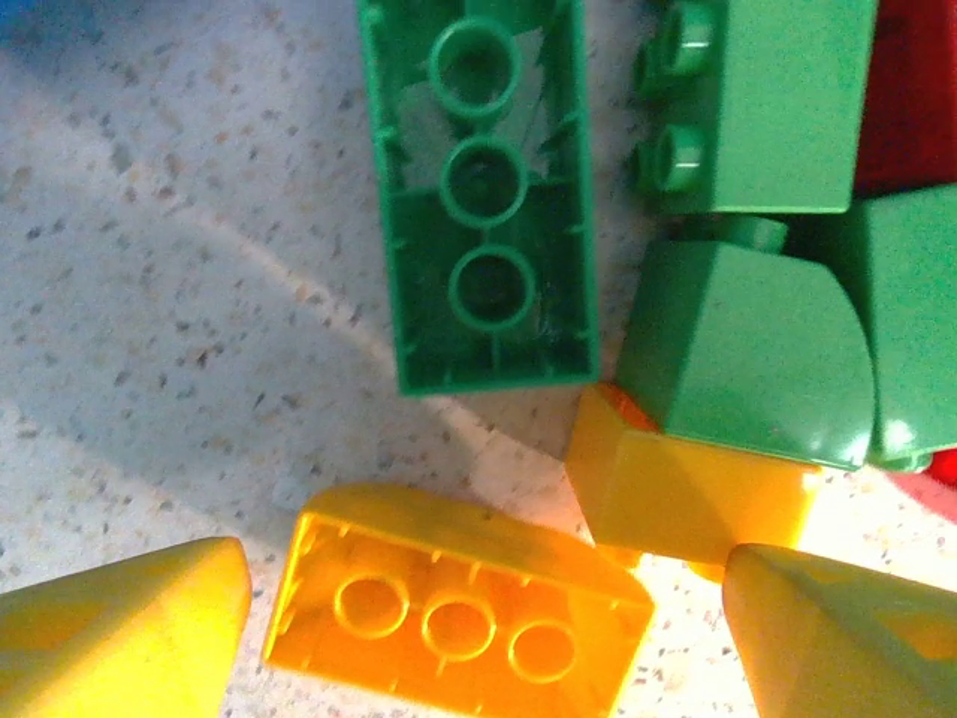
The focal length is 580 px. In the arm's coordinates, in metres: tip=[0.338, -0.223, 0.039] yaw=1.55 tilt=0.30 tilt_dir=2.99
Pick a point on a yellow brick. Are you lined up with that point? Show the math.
Yellow brick: at (681, 486)
Where the gripper would land: (484, 546)
Error right in the picture ≈ 0.029 m
Error up in the picture ≈ 0.015 m
Picture right, in the arm's axes = (cos(yaw), sin(yaw)) = (cos(1.55), sin(1.55)) = (0.021, 1.000)
Picture up, in the arm's axes = (-sin(yaw), cos(yaw)) = (-1.000, 0.021)
Move = error right × picture right + error up × picture up = 0.029 × (0.021, 1.000) + 0.015 × (-1.000, 0.021) = (-0.014, 0.029) m
Target = tip + move = (0.338, -0.223) + (-0.014, 0.029) = (0.324, -0.194) m
Length of the move = √((-0.014)² + 0.029²) = 0.032 m
Lined up (within 0.02 m)? 0.032 ≥ 0.02, so no
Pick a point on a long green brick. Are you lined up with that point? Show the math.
Long green brick: at (482, 195)
Where the gripper would land: (484, 546)
Error right in the picture ≈ 0.000 m
Error up in the picture ≈ 0.059 m
Picture right, in the arm's axes = (cos(yaw), sin(yaw)) = (cos(1.55), sin(1.55)) = (0.021, 1.000)
Picture up, in the arm's axes = (-sin(yaw), cos(yaw)) = (-1.000, 0.021)
Move = error right × picture right + error up × picture up = 0.000 × (0.021, 1.000) + 0.059 × (-1.000, 0.021) = (-0.059, 0.001) m
Target = tip + move = (0.338, -0.223) + (-0.059, 0.001) = (0.279, -0.222) m
Length of the move = √((-0.059)² + 0.001²) = 0.059 m
Lined up (within 0.02 m)? 0.059 ≥ 0.02, so no
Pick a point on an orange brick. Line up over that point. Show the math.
Orange brick: at (456, 606)
Where the gripper would land: (484, 546)
Error right in the picture ≈ -0.006 m
Error up in the picture ≈ -0.012 m
Picture right, in the arm's axes = (cos(yaw), sin(yaw)) = (cos(1.55), sin(1.55)) = (0.021, 1.000)
Picture up, in the arm's axes = (-sin(yaw), cos(yaw)) = (-1.000, 0.021)
Move = error right × picture right + error up × picture up = -0.006 × (0.021, 1.000) + (-0.012) × (-1.000, 0.021) = (0.012, -0.006) m
Target = tip + move = (0.338, -0.223) + (0.012, -0.006) = (0.350, -0.229) m
Length of the move = √(0.012² + (-0.006)²) = 0.013 m
Lined up already (within 0.02 m)? 0.013 < 0.02, so yes
